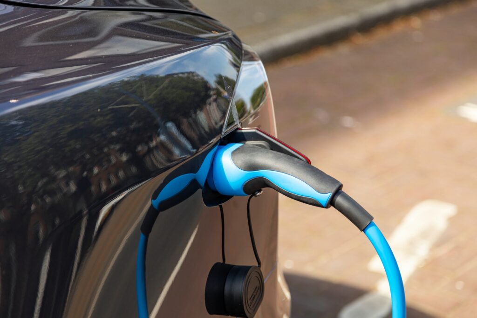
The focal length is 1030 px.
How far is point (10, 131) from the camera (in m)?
1.068
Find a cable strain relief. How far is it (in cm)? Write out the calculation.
Position in the image: (351, 210)
Opposite edges: (334, 195), (368, 224)
Span in the image = sqrt((368 - 334)^2 + (224 - 195)^2) = 45 px
Physical span ≈ 5.3 cm
Depth = focal length * physical span / span in the image = 1030 * 5.3 / 45 = 121.3 cm
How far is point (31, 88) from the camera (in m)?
1.127
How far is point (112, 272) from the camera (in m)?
1.117
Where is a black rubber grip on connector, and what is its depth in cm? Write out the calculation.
Position in the image: (284, 166)
Opposite edges: (231, 156), (337, 190)
Span in the image = sqrt((337 - 231)^2 + (190 - 156)^2) = 111 px
Physical span ≈ 13.5 cm
Depth = focal length * physical span / span in the image = 1030 * 13.5 / 111 = 125.3 cm
